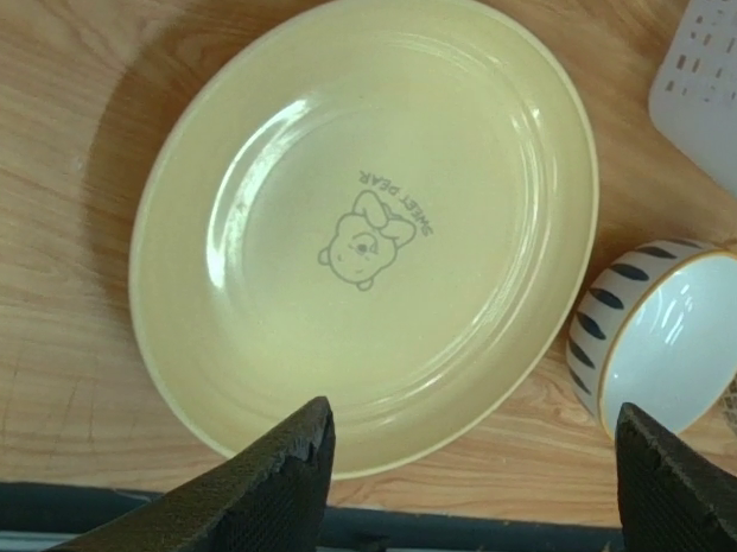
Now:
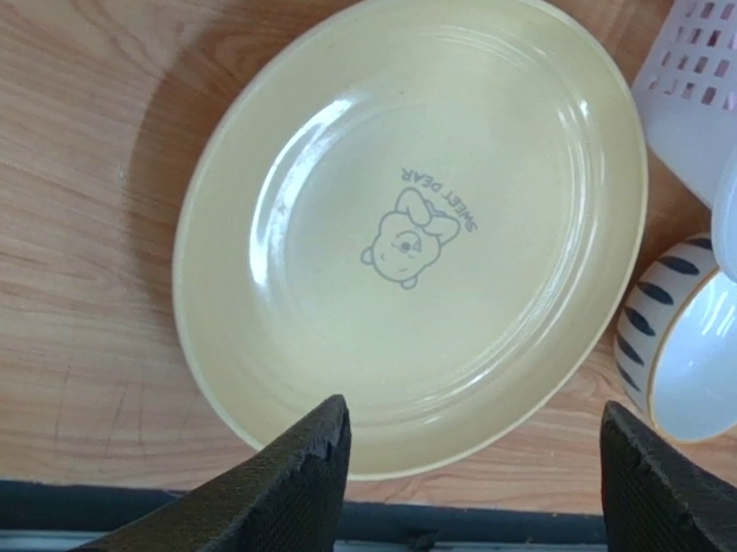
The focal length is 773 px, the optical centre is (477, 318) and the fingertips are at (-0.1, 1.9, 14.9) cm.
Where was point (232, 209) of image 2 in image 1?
[191, 205]
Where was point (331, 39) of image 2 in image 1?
[293, 40]
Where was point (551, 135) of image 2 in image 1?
[505, 142]
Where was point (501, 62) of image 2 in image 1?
[457, 69]
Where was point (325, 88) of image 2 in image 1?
[286, 88]
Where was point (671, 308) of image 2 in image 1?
[621, 312]
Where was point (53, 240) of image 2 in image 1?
[7, 230]
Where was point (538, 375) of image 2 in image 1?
[490, 380]
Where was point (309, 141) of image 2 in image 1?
[269, 140]
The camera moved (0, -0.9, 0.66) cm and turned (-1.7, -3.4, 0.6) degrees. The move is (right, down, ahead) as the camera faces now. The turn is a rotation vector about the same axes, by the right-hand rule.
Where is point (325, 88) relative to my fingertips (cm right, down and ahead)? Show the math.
Match in image 1: (286, 88)
Lens distortion: small
Without the rotation = (286, 88) rotated by (1.7, 3.4, -0.6) degrees = (330, 68)
Disparity in y = 68 - 88 = -20 px
Pixels from centre = 68 - 318 = -250 px
Depth = (focal length * move down - pixels from centre * move ahead) / disparity = (773 * (-0.9) - (-250) * 0.66) / (-20) = (-695.7 - (-165)) / (-20) = -530.7 / (-20) = 26.5 cm
Right of the camera = (x - centre x) * depth / focal length = (325 - 477) * 26.5 / 773 = -5.2 cm
Down from the camera = (y - centre y) * depth / focal length = (88 - 318) * 26.5 / 773 = -7.9 cm
Offset = (right, down, depth) - fingertips = (-5.2, -7.9, 26.5) - (-0.1, 1.9, 14.9) = (-5.1, -9.8, 11.6) cm
Between the fingers? no
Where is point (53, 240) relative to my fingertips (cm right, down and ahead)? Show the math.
Match in image 1: (7, 230)
Lens distortion: small
Without the rotation = (7, 230) rotated by (1.7, 3.4, -0.6) degrees = (65, 215)
Disparity in y = 215 - 240 = -25 px
Pixels from centre = 215 - 318 = -103 px
Depth = (focal length * move down - pixels from centre * move ahead) / disparity = (773 * (-0.9) - (-103) * 0.66) / (-25) = (-695.7 - (-67.98)) / (-25) = -627.72 / (-25) = 25.1 cm
Right of the camera = (x - centre x) * depth / focal length = (53 - 477) * 25.1 / 773 = -13.8 cm
Down from the camera = (y - centre y) * depth / focal length = (240 - 318) * 25.1 / 773 = -2.5 cm
Offset = (right, down, depth) - fingertips = (-13.8, -2.5, 25.1) - (-0.1, 1.9, 14.9) = (-13.7, -4.4, 10.2) cm
Between the fingers? no
